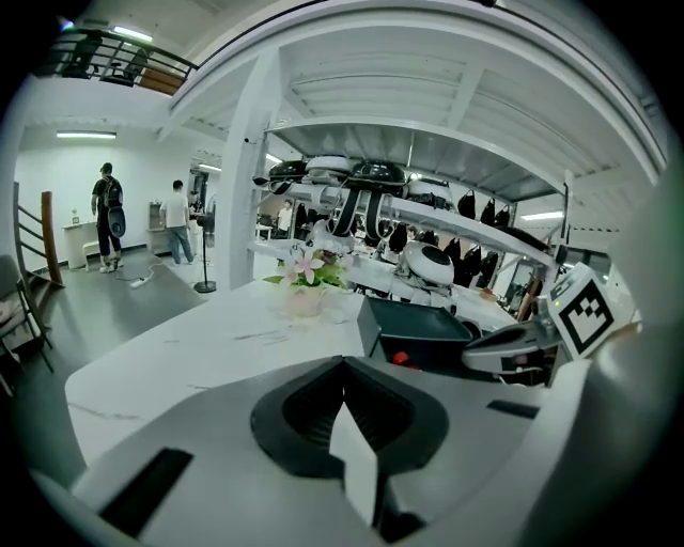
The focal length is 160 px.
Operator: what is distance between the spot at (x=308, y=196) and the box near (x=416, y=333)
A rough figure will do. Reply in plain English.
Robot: That's roughly 90 cm.
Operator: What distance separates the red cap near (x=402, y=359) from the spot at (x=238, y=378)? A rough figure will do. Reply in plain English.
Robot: Somewhere around 27 cm.
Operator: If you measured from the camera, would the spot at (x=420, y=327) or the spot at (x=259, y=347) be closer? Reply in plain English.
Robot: The spot at (x=259, y=347) is in front.
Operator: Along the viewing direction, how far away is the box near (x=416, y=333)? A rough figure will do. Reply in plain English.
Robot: 30 cm, roughly.
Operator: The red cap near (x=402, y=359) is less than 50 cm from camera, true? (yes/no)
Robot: yes
